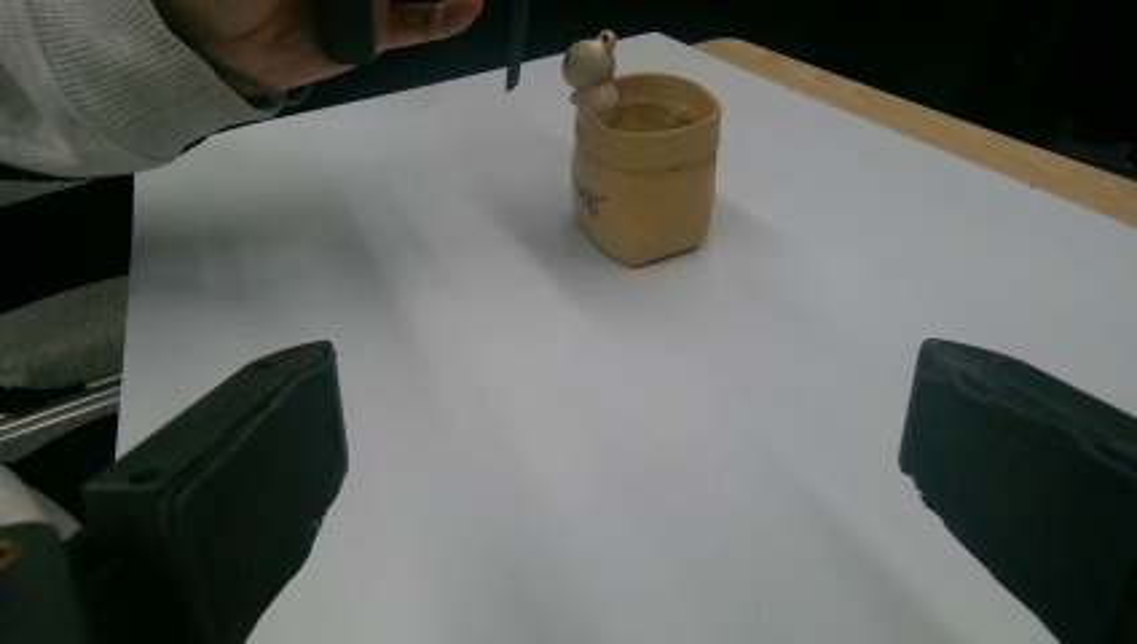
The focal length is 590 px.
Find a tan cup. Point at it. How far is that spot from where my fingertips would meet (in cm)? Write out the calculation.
Where the fingertips would meet: pixel (613, 355), depth ≈ 11.2 cm
Tan cup: pixel (644, 165), depth ≈ 27.5 cm
Forward = object depth - fingertip depth = 27.5 - 11.2 = 16.3 cm
Right of the fingertips ≈ 2.8 cm
Down from the fingertips ≈ -8.0 cm
Total distance = √(forward² + right² + down²) = √(16.3² + 2.8² + (-8.0)²) = 18.4 cm
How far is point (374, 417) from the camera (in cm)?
24.9
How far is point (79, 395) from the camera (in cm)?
119.8
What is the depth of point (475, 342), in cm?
28.0
